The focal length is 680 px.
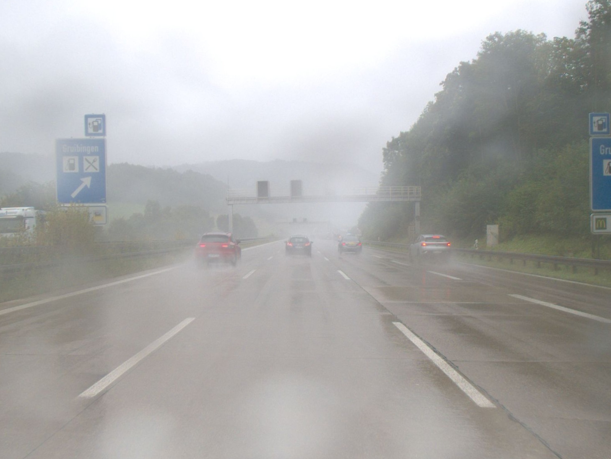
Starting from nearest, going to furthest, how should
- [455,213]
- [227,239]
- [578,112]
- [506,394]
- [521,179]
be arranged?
1. [506,394]
2. [578,112]
3. [521,179]
4. [227,239]
5. [455,213]

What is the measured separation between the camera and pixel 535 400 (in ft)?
21.4

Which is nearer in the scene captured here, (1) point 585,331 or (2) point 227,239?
(1) point 585,331

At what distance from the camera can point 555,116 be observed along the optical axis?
27.2 meters

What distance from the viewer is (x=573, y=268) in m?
26.3

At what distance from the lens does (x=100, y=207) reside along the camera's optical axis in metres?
27.0

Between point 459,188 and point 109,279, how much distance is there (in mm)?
36685

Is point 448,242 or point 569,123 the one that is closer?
point 569,123

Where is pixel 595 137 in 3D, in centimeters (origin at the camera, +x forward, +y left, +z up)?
(2662, -1147, 345)

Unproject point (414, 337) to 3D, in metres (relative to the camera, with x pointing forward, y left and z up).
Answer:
(10.20, -1.66, -1.55)

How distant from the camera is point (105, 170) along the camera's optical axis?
2697 centimetres

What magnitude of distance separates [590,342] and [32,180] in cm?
2220

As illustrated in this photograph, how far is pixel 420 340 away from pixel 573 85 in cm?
1898

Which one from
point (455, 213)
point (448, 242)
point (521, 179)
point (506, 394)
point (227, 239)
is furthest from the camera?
point (455, 213)

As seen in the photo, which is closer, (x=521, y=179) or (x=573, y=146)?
(x=573, y=146)

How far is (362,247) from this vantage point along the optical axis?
185ft

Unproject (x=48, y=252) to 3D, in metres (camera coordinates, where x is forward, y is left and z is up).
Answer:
(26.61, 10.05, -0.86)

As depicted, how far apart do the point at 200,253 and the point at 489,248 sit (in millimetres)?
25886

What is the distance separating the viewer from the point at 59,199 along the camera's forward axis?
26.9 metres

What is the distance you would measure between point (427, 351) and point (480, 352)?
28.2 inches

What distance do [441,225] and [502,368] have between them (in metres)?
55.4

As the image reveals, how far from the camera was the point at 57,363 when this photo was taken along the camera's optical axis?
26.9m

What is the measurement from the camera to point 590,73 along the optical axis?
26.5 m
